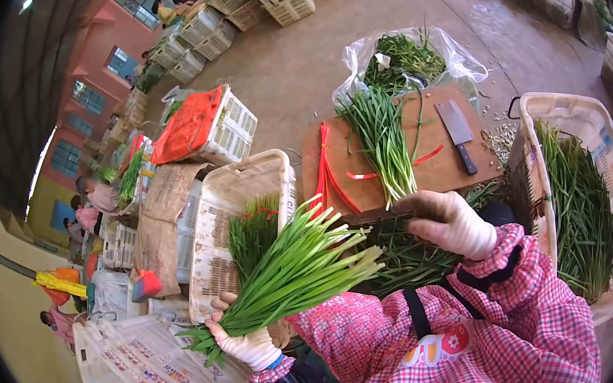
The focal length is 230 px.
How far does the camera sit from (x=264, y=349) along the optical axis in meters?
0.314

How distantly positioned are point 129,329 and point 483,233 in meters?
1.329

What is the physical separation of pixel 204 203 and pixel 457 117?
3.537ft

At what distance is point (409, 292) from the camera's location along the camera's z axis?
1.667 ft

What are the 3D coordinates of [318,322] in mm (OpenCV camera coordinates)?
(25, 290, 454)

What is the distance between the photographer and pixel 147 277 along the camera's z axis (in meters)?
1.021

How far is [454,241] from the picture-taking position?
0.234m

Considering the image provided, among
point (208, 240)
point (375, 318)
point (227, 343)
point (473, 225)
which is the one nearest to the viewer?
point (473, 225)

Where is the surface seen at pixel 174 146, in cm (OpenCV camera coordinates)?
(-85.4, -28.9, 129.7)

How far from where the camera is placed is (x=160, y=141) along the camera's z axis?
5.219 ft

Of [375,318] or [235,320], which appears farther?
[375,318]

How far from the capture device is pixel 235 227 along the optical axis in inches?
42.24

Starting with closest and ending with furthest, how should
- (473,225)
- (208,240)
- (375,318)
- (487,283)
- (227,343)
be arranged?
(473,225) < (487,283) < (227,343) < (375,318) < (208,240)

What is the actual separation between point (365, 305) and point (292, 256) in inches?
10.78

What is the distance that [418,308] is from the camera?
42.9cm

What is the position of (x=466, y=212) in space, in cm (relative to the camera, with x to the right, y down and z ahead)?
(19.2, 2.6, 22.9)

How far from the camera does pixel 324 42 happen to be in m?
1.701

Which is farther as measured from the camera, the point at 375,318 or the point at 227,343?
the point at 375,318

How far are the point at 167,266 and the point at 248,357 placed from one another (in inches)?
39.50

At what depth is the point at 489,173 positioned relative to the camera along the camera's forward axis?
49.7 centimetres

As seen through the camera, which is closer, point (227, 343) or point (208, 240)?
point (227, 343)

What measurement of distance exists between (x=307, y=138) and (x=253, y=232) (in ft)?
1.615

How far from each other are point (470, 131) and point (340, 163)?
17.11 inches
